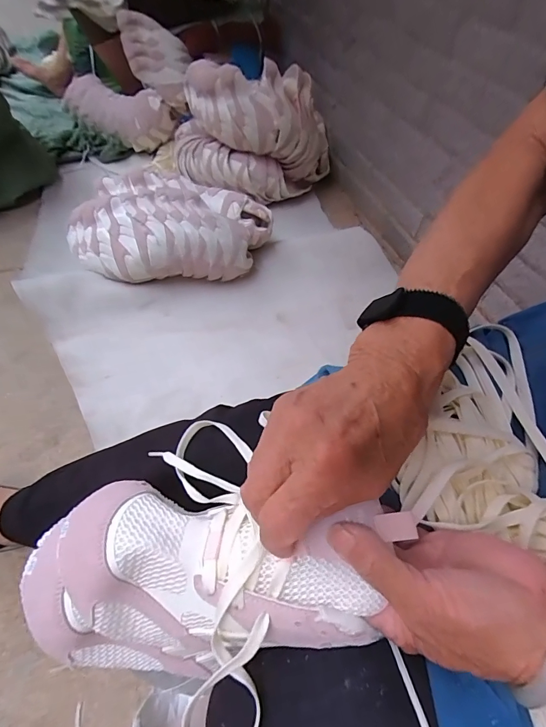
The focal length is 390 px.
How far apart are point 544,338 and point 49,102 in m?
1.98

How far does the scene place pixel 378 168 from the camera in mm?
1088

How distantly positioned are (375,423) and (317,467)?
4.0cm

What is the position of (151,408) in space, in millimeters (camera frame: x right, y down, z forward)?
(-224, 83, 718)

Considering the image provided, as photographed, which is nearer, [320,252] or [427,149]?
[427,149]

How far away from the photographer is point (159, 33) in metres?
1.10

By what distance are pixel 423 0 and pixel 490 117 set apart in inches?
10.76

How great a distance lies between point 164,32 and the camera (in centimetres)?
110.6

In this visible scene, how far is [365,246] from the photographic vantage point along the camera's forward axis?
1.00 metres

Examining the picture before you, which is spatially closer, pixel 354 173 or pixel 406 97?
pixel 406 97

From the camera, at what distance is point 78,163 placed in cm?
126.6

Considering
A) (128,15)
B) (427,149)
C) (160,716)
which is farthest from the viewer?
(128,15)

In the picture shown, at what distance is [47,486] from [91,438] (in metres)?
0.19

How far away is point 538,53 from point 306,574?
32.95 inches

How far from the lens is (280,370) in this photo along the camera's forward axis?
0.78m

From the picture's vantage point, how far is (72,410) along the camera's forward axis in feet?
2.29

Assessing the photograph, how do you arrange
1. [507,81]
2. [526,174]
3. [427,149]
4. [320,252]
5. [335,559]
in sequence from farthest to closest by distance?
1. [320,252]
2. [427,149]
3. [507,81]
4. [526,174]
5. [335,559]

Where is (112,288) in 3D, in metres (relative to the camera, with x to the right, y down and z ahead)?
(-0.352, -0.164, 0.856)

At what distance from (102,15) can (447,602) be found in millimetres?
1621

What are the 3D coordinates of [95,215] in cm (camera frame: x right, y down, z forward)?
(-38.3, -32.0, 84.3)

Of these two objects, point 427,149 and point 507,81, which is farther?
point 427,149

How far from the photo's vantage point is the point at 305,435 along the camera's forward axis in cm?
18.7

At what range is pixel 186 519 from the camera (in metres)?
0.24
